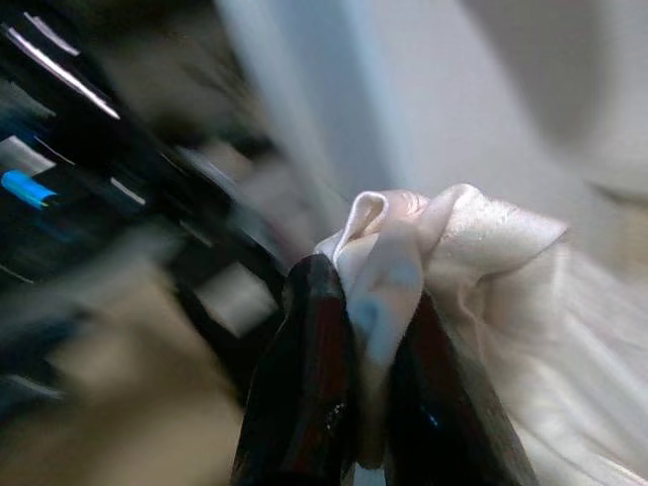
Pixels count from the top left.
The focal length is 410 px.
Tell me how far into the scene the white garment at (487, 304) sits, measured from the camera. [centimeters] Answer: Roughly 10 centimeters.
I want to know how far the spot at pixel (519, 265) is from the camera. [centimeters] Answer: It's 9 centimeters away.
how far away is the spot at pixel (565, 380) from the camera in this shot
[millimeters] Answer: It's roughly 101 millimeters from the lens.
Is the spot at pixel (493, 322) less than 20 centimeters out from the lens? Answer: Yep
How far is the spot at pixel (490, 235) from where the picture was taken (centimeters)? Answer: It's 9 centimeters away.
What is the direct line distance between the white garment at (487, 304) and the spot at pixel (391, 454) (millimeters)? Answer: I get 49 millimeters.
